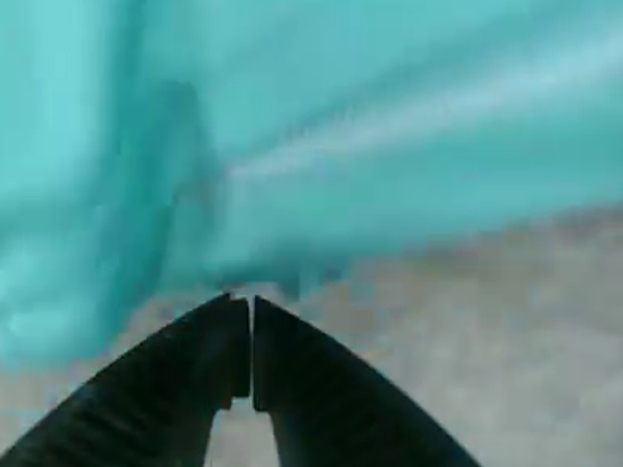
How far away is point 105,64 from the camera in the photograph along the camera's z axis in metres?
0.116

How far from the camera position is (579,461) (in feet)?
0.625

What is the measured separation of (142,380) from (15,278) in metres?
0.052

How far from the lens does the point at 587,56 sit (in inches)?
4.34

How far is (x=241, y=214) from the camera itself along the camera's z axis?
0.138 metres

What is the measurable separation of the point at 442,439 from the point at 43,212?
0.083 meters

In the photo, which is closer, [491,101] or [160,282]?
[491,101]

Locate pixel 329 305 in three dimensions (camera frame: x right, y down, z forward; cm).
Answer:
(0.4, 1.6, 15.6)

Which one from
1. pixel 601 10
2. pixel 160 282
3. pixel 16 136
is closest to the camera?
pixel 601 10

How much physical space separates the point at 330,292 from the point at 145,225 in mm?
41

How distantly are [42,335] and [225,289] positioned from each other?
0.136 feet

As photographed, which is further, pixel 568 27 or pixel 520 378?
pixel 520 378

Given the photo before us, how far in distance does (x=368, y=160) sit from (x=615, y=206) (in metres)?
0.045

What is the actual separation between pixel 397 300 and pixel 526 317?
0.089 ft

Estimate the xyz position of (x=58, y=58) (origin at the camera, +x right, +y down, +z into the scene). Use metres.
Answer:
(-0.041, -0.028, 0.116)

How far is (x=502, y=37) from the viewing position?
0.362 feet

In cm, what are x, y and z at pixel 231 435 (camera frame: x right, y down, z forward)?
(-2.2, 5.5, 19.9)

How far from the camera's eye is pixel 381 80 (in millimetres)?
117

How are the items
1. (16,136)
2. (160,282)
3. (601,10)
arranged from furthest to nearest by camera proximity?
(160,282)
(16,136)
(601,10)

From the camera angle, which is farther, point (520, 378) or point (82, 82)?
point (520, 378)

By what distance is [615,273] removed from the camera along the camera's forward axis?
0.143m

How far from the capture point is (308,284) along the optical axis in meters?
0.151

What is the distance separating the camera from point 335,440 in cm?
9.7
